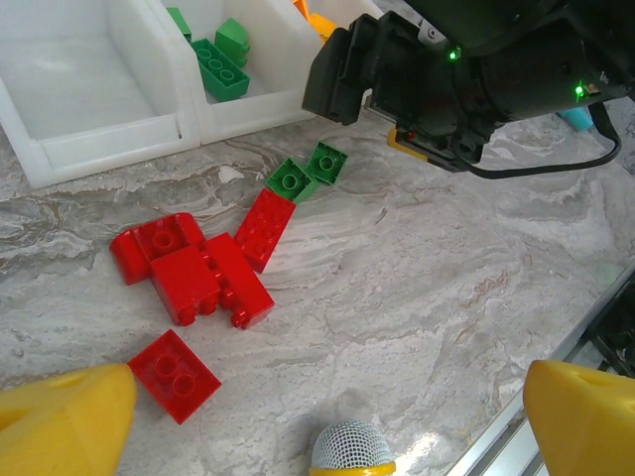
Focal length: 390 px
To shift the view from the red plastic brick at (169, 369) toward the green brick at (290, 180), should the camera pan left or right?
Right
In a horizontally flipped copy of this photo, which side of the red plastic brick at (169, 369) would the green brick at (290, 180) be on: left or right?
Left
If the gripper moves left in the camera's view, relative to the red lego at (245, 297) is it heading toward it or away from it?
Toward it
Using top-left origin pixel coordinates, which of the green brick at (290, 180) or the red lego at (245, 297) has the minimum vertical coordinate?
The green brick
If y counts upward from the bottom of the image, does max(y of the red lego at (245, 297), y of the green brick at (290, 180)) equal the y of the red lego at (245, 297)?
No
